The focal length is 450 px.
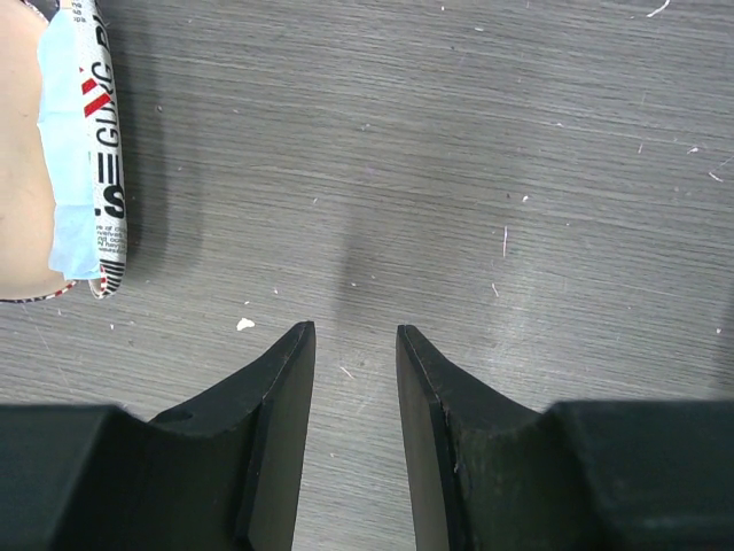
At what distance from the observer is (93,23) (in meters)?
0.20

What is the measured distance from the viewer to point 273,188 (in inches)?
9.89

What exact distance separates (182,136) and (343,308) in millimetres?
133

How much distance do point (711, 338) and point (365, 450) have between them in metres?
0.20

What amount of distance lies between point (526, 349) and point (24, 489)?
9.71 inches

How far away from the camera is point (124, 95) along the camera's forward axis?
0.25 m

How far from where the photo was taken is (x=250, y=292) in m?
0.26

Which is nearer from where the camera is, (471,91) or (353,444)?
(471,91)

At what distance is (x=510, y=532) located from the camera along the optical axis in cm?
4.7

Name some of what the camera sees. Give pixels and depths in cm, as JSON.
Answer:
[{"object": "case", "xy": [78, 149], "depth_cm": 23.9}]

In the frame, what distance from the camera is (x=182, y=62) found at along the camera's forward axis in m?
0.25

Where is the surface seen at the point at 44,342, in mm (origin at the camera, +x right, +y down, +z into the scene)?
(-195, 38, 275)

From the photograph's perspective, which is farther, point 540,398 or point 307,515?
point 307,515

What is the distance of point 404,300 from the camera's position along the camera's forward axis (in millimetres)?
251

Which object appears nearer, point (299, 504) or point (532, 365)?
point (532, 365)

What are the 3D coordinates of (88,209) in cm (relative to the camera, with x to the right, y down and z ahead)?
(-14.4, -3.8, 23.7)

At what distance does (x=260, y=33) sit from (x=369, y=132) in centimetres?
8.0

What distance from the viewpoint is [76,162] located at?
241 mm
